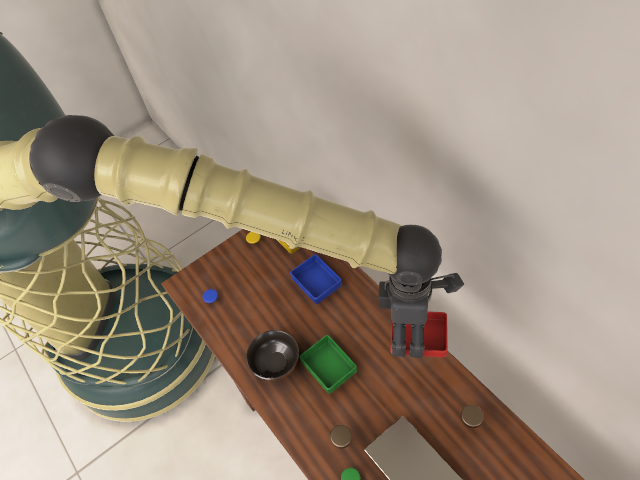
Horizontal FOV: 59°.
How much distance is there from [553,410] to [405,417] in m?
0.355

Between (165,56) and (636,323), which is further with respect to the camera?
(165,56)

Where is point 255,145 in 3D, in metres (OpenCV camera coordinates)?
(-0.207, -0.303, 1.825)

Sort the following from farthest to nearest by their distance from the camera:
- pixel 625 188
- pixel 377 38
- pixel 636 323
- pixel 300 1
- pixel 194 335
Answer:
pixel 194 335, pixel 300 1, pixel 377 38, pixel 636 323, pixel 625 188

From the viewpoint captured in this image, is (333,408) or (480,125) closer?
(480,125)

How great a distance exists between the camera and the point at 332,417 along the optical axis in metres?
1.127

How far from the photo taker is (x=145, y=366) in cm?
187.7

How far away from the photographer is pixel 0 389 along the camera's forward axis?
2.126 meters

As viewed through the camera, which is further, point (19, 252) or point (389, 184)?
point (19, 252)

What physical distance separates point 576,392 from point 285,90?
3.048 ft

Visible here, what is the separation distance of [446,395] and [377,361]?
15.3 centimetres

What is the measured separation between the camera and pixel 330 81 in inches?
46.66

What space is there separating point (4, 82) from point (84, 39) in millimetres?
1534

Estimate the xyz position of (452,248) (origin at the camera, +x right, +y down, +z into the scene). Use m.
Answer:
(0.274, 0.018, 1.175)

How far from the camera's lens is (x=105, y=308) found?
1.987 m

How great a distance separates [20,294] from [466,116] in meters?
1.317

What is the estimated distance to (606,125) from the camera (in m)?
0.692

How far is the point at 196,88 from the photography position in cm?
198.9

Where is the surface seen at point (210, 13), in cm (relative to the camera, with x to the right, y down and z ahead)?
(-28.8, -59.6, 149.7)

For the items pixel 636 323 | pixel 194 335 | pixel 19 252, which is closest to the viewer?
pixel 636 323

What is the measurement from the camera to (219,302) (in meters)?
1.310

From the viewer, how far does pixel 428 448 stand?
105.3cm

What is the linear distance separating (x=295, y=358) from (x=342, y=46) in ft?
2.063
